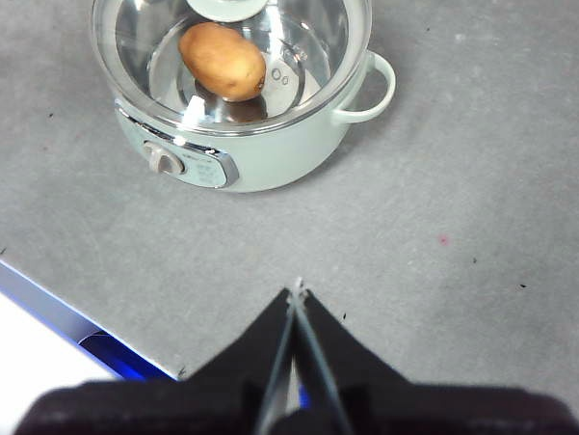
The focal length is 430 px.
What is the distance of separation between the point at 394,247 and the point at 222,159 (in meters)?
0.204

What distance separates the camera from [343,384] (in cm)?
7.7

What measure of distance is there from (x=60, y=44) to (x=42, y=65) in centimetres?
3.3

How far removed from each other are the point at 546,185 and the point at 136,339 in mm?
459

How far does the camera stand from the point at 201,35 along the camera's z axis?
405 millimetres

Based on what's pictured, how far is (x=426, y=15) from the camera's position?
1.798 feet

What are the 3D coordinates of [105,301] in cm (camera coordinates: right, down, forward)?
(-17.9, 8.2, 43.1)

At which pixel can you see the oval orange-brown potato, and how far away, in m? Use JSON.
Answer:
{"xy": [223, 62], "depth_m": 0.395}

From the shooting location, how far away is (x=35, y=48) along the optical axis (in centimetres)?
52.1

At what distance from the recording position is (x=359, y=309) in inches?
17.00

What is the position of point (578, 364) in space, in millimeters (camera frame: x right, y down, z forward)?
(280, 142, 417)

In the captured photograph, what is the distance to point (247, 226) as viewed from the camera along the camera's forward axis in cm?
45.8

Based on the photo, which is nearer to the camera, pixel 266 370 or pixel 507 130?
pixel 266 370

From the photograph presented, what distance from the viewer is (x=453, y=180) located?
0.477 meters

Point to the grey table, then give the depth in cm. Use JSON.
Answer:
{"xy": [485, 176], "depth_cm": 47.8}

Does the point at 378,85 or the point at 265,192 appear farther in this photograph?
the point at 378,85

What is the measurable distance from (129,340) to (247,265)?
0.131 metres

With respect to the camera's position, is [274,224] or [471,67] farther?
[471,67]

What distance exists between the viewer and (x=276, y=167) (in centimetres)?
40.0
